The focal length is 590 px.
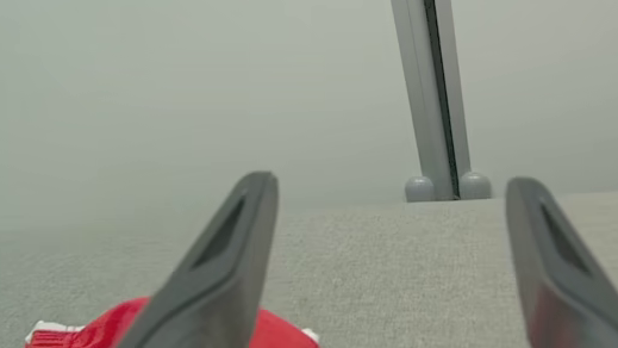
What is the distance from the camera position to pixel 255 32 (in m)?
0.703

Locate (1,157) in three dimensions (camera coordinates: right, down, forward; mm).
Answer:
(-456, -26, 945)

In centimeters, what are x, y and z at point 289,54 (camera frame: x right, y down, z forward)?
(-2.1, -14.4, 70.2)

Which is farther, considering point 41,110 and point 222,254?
point 41,110

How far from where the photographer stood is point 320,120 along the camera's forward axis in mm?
730

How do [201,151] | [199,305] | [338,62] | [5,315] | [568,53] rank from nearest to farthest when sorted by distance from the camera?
1. [199,305]
2. [5,315]
3. [568,53]
4. [338,62]
5. [201,151]

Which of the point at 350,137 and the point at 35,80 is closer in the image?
the point at 350,137

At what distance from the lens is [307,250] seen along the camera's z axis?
16.15 inches

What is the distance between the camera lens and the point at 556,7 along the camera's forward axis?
1.887 ft

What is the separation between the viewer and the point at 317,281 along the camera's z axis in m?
0.368

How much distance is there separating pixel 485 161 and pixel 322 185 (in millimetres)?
217

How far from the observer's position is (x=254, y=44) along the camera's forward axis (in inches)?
28.00

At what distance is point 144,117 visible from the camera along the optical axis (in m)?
0.818

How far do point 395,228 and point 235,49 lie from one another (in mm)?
391

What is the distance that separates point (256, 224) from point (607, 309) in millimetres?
53

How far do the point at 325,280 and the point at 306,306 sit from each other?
0.083 ft

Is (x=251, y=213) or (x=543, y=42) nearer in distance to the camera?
(x=251, y=213)

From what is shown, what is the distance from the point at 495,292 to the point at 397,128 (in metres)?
0.404

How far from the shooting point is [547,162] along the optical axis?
659mm

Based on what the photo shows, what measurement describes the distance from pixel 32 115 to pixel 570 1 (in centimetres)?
73.5

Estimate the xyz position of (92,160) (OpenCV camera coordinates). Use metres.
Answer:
(-0.306, -0.021, 0.886)

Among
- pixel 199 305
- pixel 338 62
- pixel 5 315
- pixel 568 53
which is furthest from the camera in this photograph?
pixel 338 62

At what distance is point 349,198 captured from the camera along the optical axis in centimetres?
77.0
